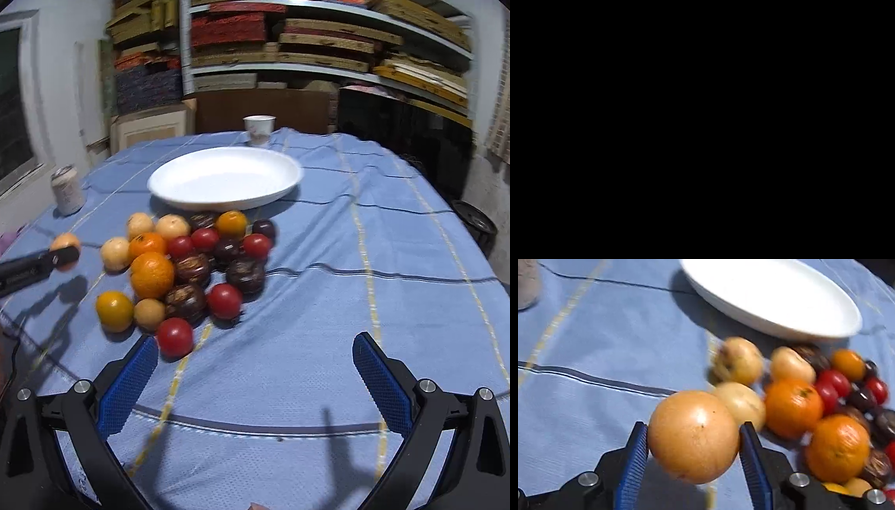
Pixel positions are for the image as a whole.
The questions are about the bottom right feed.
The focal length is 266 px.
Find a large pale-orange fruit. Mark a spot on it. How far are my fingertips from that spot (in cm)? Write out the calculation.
Where the fingertips would meet: pixel (692, 433), depth ≈ 13.1 cm
Large pale-orange fruit: pixel (693, 436), depth ≈ 10.4 cm
Forward = object depth - fingertip depth = 10.4 - 13.1 = -2.7 cm
Right of the fingertips ≈ 0.1 cm
Down from the fingertips ≈ -0.6 cm
Distance = sqrt(forward^2 + right^2 + down^2) = sqrt((-2.7)^2 + 0.1^2 + (-0.6)^2) = 2.8 cm
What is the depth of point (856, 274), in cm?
57.3
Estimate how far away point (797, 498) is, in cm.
6.6
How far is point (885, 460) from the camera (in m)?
0.156
